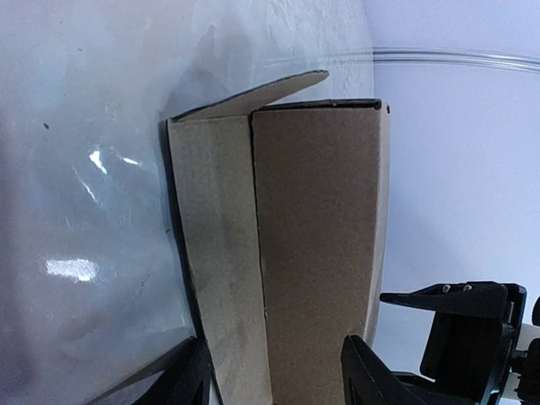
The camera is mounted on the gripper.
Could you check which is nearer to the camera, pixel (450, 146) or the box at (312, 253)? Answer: the box at (312, 253)
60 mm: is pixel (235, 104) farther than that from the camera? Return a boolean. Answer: true
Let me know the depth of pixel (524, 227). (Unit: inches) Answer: roughly 19.3 in
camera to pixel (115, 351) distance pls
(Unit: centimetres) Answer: roughly 6.2 cm
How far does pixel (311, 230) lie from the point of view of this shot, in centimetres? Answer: roughly 11.7 cm
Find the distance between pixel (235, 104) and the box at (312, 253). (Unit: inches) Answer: roughly 2.6 in
